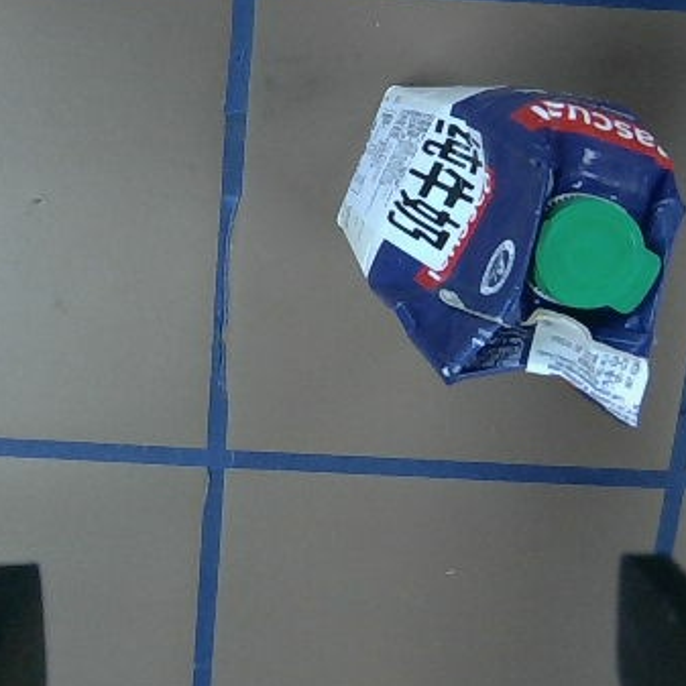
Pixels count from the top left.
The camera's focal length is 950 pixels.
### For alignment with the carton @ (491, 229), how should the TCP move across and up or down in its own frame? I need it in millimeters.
The sideways and vertical offset from the gripper's axis to the carton @ (491, 229) is 60 mm to the right and 46 mm up.

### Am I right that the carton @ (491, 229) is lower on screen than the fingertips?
No.

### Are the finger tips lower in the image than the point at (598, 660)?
No.

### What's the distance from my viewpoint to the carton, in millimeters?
The picture puts the carton at a depth of 289 mm.

